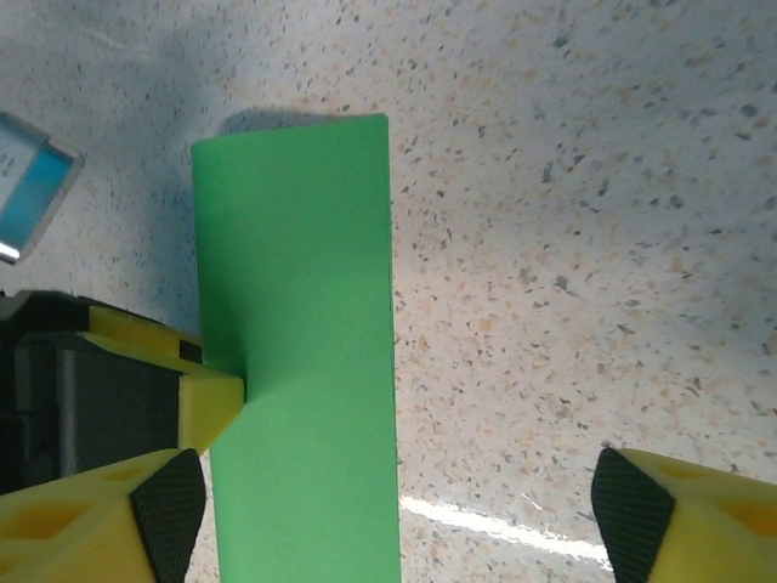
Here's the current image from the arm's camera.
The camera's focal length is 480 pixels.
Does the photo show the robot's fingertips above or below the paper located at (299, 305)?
below
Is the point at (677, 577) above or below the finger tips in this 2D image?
below
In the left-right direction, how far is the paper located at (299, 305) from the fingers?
left 3.8 cm
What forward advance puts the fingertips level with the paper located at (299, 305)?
10.1 cm
